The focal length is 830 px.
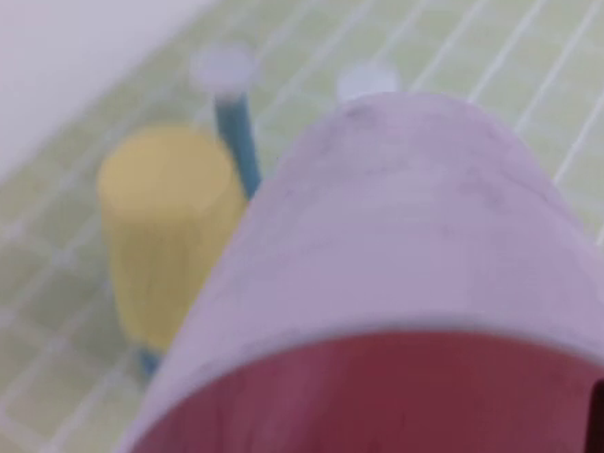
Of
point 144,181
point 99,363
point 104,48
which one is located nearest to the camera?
point 144,181

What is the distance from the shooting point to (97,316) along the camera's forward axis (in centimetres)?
47.2

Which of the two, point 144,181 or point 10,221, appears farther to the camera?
point 10,221

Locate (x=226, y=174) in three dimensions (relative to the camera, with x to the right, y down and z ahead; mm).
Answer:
(-32, -22, 354)

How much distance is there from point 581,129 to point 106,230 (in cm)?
34.8

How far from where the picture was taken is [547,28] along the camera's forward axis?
636mm

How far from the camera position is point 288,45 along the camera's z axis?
63.1 centimetres

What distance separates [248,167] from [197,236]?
10.3cm

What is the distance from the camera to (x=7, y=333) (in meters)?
0.466

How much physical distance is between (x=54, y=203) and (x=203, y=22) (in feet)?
0.681

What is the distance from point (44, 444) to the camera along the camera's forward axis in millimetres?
420

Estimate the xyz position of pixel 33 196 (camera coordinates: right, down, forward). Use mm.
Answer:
(-169, -19, 534)

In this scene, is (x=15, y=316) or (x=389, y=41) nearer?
(x=15, y=316)

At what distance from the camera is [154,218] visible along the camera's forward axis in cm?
33.9

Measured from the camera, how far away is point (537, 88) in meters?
0.589

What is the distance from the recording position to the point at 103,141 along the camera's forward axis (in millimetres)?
567

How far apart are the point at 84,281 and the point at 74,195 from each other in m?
0.071

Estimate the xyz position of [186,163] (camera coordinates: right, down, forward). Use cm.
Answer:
(-4.9, -2.7, 35.5)

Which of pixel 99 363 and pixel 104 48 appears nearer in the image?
pixel 99 363

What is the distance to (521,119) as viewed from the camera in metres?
0.566

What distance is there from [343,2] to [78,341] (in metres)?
0.354

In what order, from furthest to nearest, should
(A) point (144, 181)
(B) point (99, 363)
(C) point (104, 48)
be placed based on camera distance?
(C) point (104, 48)
(B) point (99, 363)
(A) point (144, 181)

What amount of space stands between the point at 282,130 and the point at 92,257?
15.6 cm
